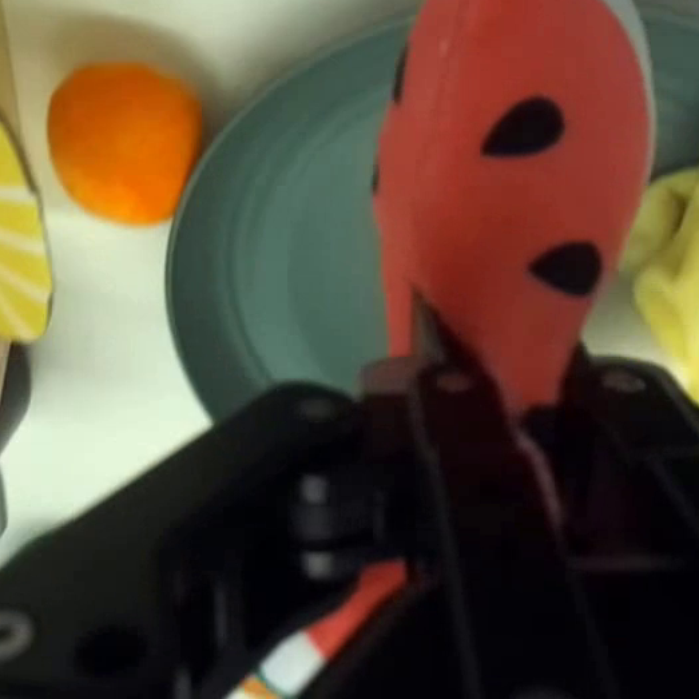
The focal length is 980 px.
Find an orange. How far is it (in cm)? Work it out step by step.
Pixel: (123, 112)
Opposite edges: (106, 216), (136, 63)
Size in pixels = √((136 - 106)² + (216 - 63)²) = 156 px
Physical size ≈ 5.1 cm
Distance from the camera = focal length · physical size / size in pixels = 980 · 5.1 / 156 = 32.0 cm
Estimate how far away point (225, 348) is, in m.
0.376
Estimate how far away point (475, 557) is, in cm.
8.8
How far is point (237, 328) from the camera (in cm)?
37.5
